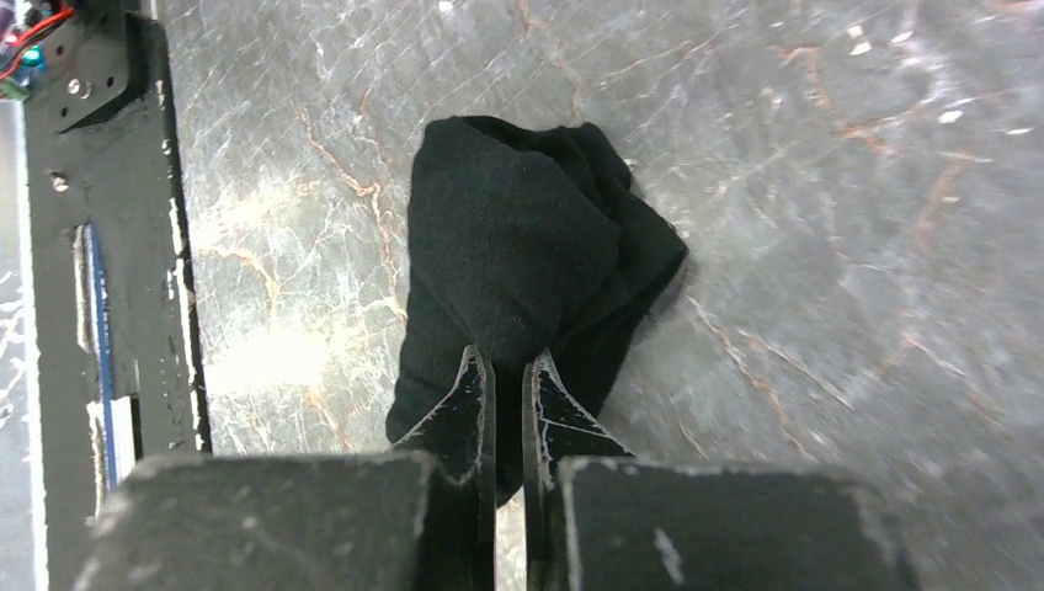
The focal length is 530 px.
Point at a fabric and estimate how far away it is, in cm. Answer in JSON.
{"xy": [549, 257], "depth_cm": 13.4}
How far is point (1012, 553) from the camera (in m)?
0.133
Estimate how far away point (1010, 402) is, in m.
0.135
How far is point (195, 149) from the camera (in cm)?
26.7
